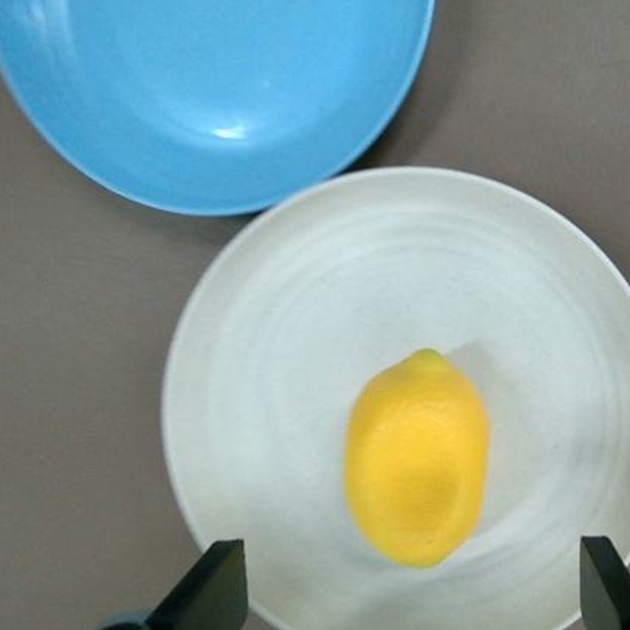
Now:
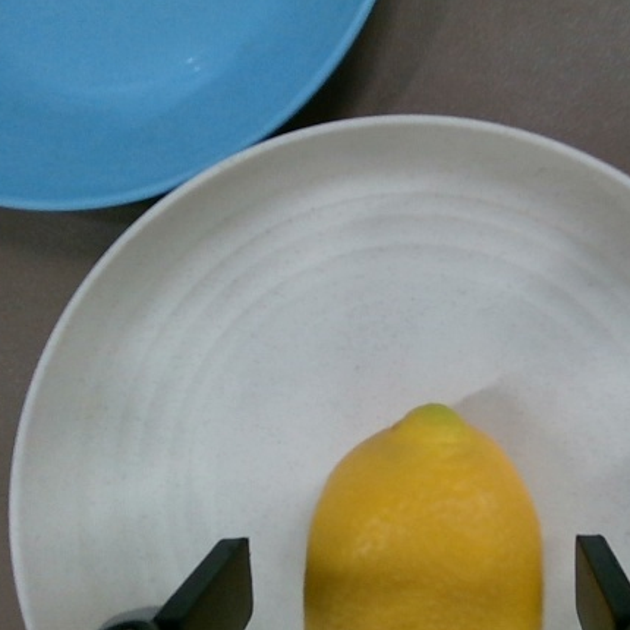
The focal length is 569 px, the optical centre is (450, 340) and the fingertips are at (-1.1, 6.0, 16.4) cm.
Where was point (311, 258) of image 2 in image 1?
[356, 251]
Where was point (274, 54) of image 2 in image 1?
[340, 115]
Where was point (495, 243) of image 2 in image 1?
[478, 249]
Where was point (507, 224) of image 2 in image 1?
[486, 237]
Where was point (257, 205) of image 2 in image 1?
[323, 217]
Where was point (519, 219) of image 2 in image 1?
[494, 233]
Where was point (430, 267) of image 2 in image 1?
[434, 261]
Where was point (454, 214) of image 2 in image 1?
[452, 228]
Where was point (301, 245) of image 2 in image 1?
[350, 242]
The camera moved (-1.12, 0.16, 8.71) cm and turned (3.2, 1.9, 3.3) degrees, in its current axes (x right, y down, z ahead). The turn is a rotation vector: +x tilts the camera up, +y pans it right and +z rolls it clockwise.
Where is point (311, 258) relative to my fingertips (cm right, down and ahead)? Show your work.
Same point in image 1: (356, 251)
Lens distortion: small
Corrected for the turn = (356, 251) rotated by (-3.2, -1.9, -3.3) degrees = (333, 289)
Disparity in y = 289 − 258 = 31 px
Pixels from centre = 289 − 340 = -51 px
Depth = (focal length × move down − pixels from centre × move ahead) / disparity = (569 × 0.16 − (-51) × 8.71) / 31 = (91.04 − (-444.21)) / 31 = 535.25 / 31 = 17.3 cm
Right of the camera = (x − centre x) × depth / focal length = (311 − 450) × 17.3 / 569 = -4.2 cm
Down from the camera = (y − centre y) × depth / focal length = (258 − 340) × 17.3 / 569 = -2.5 cm
From the fingertips = (right, down, depth) − fingertips = (-4.2, -2.5, 17.3) − (-1.1, 6.0, 16.4) = (-3.1, -8.5, 0.9) cm
Would closing now pinch that exact spot? no
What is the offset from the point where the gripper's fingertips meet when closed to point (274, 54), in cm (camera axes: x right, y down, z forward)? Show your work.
Same point in image 1: (340, 115)
Lens distortion: small
Corrected for the turn = (340, 115) rotated by (-3.2, -1.9, -3.3) degrees = (311, 157)
Disparity in y = 157 − 54 = 103 px
Pixels from centre = 157 − 340 = -183 px
Depth = (focal length × move down − pixels from centre × move ahead) / disparity = (569 × 0.16 − (-183) × 8.71) / 103 = (91.04 − (-1593.93)) / 103 = 1684.97 / 103 = 16.4 cm
Right of the camera = (x − centre x) × depth / focal length = (274 − 450) × 16.4 / 569 = -5.1 cm
Down from the camera = (y − centre y) × depth / focal length = (54 − 340) × 16.4 / 569 = -8.2 cm
From the fingertips = (right, down, depth) − fingertips = (-5.1, -8.2, 16.4) − (-1.1, 6.0, 16.4) = (-4.0, -14.2, 0.0) cm
Would closing now pinch that exact spot? no
